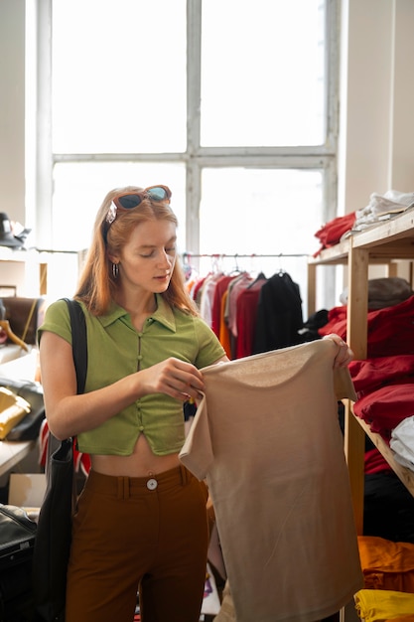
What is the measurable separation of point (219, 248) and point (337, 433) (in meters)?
2.94

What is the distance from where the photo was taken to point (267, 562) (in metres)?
1.28

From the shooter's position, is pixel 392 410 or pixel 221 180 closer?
pixel 392 410

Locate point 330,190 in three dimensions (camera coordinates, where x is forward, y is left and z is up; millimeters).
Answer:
(4105, -976, 956)

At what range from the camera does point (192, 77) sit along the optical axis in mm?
4070

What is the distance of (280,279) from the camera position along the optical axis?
10.8 feet

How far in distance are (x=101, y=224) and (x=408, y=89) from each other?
10.2ft

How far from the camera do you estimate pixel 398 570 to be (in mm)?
1559

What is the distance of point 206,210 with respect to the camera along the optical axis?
13.7 feet

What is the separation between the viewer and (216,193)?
165 inches

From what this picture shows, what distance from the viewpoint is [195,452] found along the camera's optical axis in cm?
119

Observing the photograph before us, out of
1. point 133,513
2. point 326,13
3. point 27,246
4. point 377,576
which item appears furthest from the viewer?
point 326,13

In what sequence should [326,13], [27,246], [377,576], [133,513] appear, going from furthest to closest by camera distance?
[326,13] > [27,246] > [377,576] > [133,513]

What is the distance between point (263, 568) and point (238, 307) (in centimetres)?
210

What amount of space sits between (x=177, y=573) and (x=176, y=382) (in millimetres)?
546

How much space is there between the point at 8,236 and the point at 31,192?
1.34m

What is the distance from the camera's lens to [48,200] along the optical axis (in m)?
4.21

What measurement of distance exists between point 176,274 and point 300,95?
3.10 m

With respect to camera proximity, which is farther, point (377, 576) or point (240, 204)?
point (240, 204)

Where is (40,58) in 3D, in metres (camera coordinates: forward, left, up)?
(4.12, 1.33, 2.01)

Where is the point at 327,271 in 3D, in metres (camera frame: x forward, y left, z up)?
(4.17, -0.97, 0.32)

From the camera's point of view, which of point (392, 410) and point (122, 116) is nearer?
point (392, 410)

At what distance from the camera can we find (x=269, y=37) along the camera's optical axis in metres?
4.05
